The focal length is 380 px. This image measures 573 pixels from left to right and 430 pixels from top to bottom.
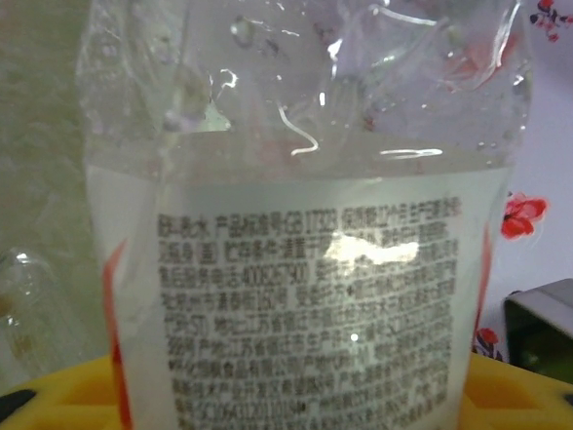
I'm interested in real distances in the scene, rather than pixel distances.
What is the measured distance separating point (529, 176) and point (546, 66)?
0.557 feet

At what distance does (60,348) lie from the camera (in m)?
0.25

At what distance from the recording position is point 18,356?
0.24 metres

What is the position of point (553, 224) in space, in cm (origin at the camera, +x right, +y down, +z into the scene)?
(41.2, 1.5, 57.9)

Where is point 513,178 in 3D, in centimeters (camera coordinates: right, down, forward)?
(36.9, -5.9, 61.3)

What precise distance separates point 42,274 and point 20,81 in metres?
0.16

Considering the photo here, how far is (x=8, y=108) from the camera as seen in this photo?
0.962ft

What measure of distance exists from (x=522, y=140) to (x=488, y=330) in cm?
32.0

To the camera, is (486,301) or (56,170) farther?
(486,301)

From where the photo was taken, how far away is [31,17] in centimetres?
34.0

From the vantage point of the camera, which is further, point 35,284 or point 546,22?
point 546,22

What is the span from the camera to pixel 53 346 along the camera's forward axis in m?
0.25

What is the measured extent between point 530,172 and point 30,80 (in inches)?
26.11

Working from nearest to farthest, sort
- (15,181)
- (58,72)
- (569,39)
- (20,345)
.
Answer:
(20,345)
(15,181)
(58,72)
(569,39)

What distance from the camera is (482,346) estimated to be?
0.66 m

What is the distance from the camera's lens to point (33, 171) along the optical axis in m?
0.29

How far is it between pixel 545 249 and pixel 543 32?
0.34 m

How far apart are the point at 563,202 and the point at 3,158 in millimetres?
691

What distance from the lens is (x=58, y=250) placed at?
0.28m

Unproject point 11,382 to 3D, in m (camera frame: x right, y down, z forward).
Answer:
(-0.164, 0.100, 0.229)

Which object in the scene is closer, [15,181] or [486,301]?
[15,181]

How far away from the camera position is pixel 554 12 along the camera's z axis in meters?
0.57

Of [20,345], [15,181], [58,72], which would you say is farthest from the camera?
[58,72]
